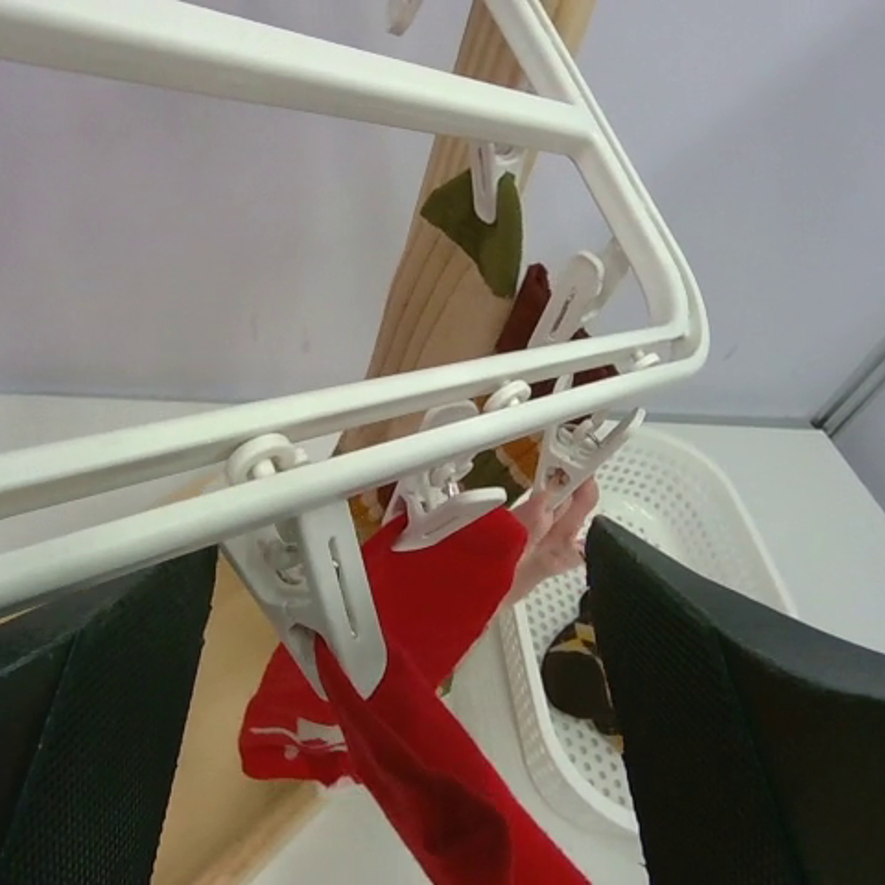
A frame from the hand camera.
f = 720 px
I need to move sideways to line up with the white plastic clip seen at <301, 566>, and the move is 0.018 m left.
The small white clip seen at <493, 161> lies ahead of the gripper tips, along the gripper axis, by 0.196 m.
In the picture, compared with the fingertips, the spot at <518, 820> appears lower.
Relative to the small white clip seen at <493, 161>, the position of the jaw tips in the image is lower.
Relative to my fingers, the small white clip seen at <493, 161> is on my right.
